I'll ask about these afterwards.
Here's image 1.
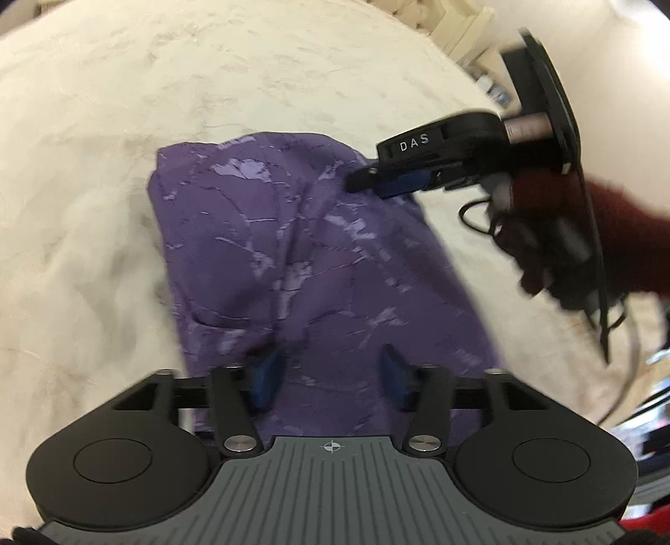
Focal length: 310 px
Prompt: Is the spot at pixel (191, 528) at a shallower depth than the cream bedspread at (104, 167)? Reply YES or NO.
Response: YES.

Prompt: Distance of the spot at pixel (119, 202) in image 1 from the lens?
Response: 7.4 in, roughly.

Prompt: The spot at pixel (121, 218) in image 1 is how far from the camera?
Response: Maybe 7.2 in.

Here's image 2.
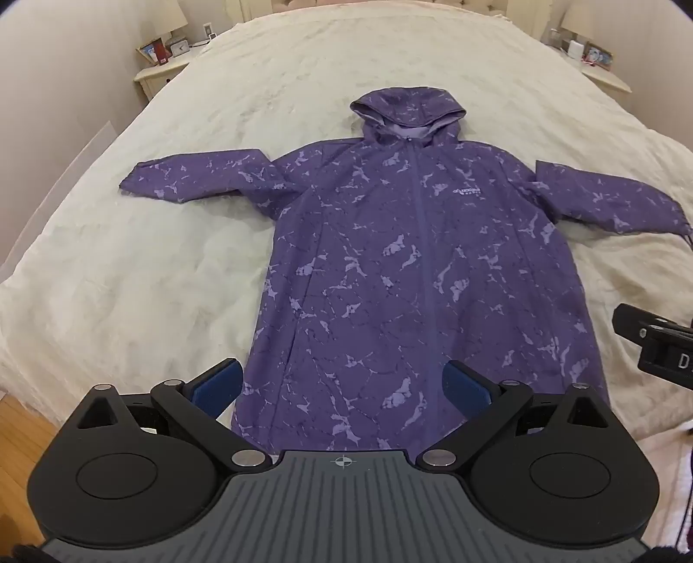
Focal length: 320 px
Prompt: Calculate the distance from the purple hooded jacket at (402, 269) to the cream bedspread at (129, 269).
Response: roughly 15.8 in

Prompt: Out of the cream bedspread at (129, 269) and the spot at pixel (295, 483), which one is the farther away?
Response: It's the cream bedspread at (129, 269).

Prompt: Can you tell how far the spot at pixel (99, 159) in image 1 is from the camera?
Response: Roughly 7.6 in from the viewpoint.

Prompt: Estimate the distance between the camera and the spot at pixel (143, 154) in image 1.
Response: I'd estimate 8.5 in.

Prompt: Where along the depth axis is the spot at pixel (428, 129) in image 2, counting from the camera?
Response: The spot at pixel (428, 129) in image 2 sits about 22.3 in away.

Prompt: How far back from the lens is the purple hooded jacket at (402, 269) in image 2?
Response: Its depth is about 15.8 in.

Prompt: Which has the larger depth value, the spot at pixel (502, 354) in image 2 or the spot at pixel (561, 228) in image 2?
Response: It would be the spot at pixel (561, 228) in image 2.

